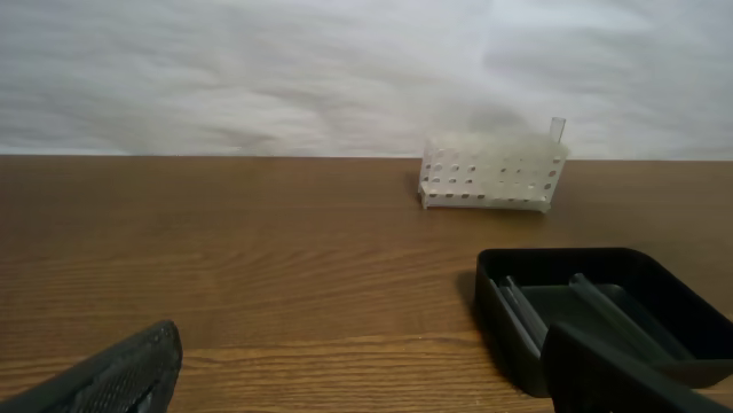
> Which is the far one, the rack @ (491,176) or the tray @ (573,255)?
the rack
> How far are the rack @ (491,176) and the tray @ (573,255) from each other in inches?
about 6.1 inches
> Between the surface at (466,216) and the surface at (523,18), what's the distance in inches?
about 12.7 inches
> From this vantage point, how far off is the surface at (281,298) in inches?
about 13.6 inches
